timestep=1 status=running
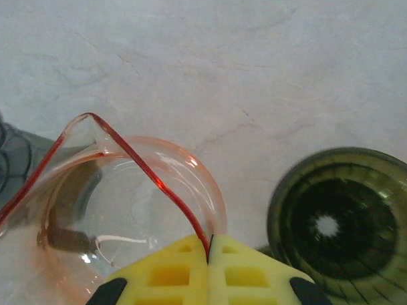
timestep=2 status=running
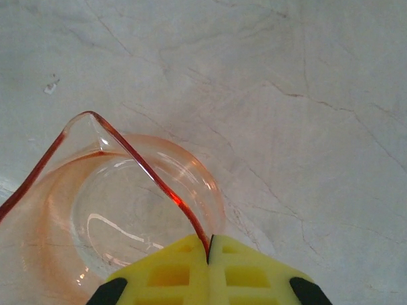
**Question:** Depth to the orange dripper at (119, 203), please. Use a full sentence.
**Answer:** The orange dripper at (119, 203) lies at roughly 0.17 meters from the camera.

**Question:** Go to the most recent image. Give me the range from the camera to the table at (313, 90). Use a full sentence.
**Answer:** The distance between the lens and the table at (313, 90) is 0.18 meters.

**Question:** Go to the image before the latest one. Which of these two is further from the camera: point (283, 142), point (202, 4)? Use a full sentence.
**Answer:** Between point (283, 142) and point (202, 4), the more distant from the lens is point (202, 4).

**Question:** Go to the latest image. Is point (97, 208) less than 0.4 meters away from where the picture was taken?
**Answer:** yes

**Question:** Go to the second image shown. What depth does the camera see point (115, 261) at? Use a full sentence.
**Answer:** The distance between the camera and point (115, 261) comes out to 0.17 meters.

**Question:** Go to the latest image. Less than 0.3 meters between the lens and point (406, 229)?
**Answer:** yes

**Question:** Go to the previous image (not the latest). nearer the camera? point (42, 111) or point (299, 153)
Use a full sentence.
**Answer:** From the camera's viewpoint, the closer of point (42, 111) and point (299, 153) is point (299, 153).

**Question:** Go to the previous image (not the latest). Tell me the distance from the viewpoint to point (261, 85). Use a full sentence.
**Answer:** The range from the camera to point (261, 85) is 0.29 meters.

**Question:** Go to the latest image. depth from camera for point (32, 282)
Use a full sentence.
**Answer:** Measured from the camera, point (32, 282) is 0.17 meters away.

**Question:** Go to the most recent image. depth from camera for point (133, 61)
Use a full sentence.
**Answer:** The camera sees point (133, 61) at a depth of 0.17 meters.

